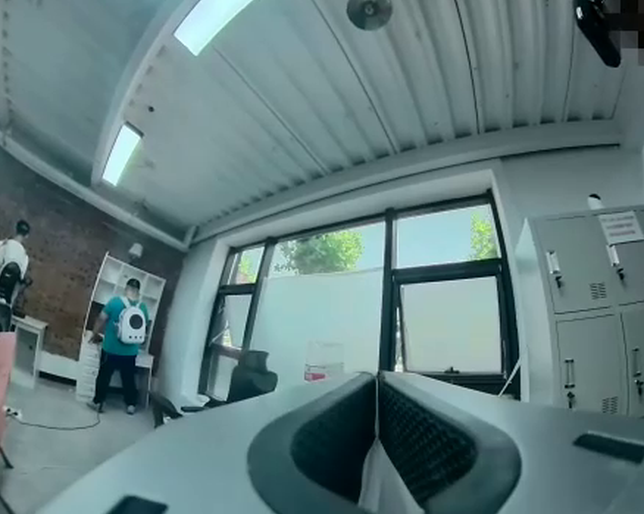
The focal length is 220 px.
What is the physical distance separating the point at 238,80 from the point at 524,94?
2.279m

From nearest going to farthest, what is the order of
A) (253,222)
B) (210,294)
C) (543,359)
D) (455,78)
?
(543,359)
(455,78)
(253,222)
(210,294)

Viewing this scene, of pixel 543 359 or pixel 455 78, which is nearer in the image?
pixel 543 359

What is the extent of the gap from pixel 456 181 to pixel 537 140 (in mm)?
794

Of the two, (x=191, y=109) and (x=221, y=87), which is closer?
(x=221, y=87)

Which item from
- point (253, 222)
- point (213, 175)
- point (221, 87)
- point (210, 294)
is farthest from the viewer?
point (210, 294)

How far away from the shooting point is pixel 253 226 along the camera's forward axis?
3161 millimetres

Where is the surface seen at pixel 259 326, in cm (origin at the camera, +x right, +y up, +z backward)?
(-81.6, -87.7, -281.4)

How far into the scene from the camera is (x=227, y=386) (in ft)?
9.737

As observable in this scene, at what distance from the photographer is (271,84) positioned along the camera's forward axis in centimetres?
157.9

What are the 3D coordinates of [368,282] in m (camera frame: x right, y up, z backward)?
(0.445, -0.253, -2.128)

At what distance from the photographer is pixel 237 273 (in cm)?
377.7

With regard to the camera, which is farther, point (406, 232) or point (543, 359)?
point (406, 232)

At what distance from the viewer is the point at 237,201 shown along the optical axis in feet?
10.667

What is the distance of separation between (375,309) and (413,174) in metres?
1.321

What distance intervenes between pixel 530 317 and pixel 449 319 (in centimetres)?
81.5

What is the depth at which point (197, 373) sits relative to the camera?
10.310 ft

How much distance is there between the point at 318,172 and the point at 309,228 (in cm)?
74.8

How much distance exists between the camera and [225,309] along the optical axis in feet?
11.749

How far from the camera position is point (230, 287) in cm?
356.9

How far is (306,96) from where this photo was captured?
1638mm

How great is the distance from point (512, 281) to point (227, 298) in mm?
3827

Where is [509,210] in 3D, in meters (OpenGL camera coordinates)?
(1.331, 0.360, -1.233)
